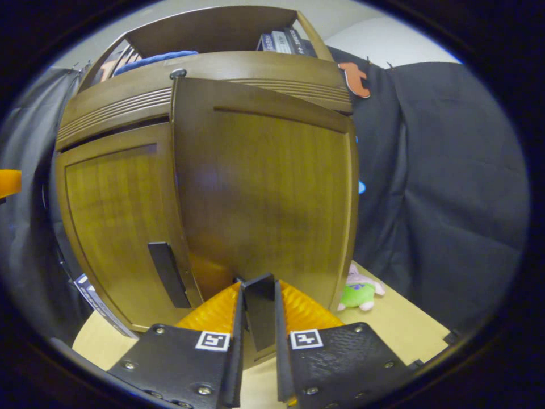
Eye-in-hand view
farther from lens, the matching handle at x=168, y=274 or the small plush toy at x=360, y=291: The small plush toy.
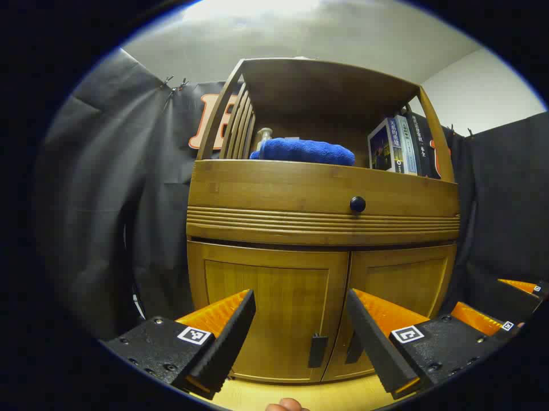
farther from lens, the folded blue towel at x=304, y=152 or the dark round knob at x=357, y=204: The folded blue towel.
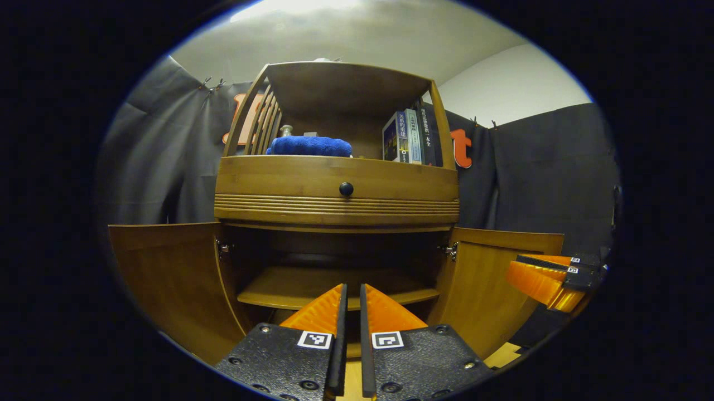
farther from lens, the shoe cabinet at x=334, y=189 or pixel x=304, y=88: Pixel x=304, y=88.
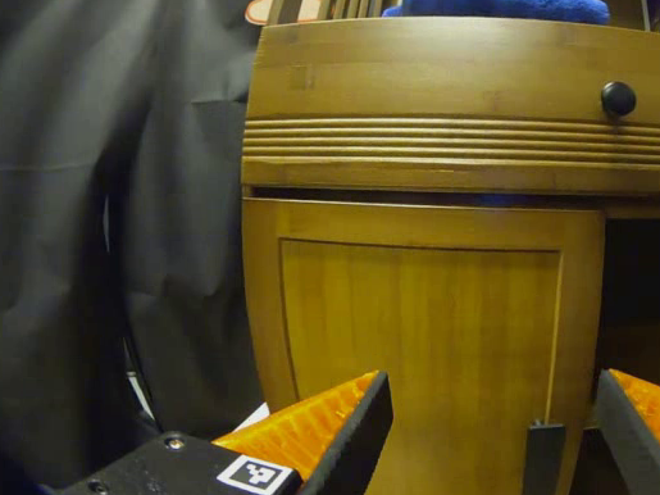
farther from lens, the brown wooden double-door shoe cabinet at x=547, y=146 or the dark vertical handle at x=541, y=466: The dark vertical handle.
